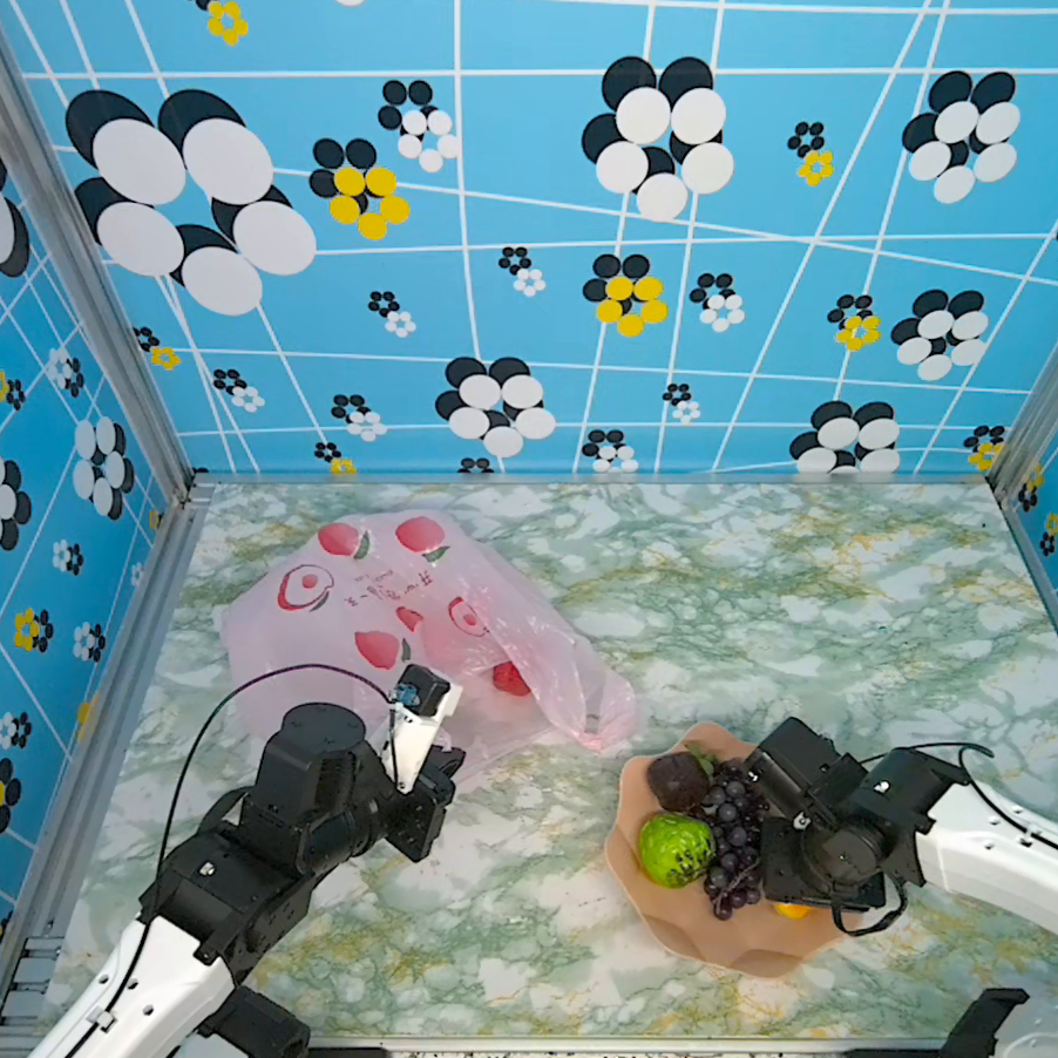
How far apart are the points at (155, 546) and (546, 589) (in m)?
0.56
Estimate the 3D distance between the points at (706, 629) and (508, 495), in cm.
34.0
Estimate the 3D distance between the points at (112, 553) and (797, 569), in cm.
90.1
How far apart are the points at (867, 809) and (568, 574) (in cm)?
58.7
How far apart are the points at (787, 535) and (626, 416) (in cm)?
27.3
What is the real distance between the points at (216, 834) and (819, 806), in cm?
43.5
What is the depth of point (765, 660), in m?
1.04
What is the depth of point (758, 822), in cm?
86.3
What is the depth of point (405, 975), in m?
0.82
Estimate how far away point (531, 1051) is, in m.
0.79
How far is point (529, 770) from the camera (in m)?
0.95
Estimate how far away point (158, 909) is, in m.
0.52
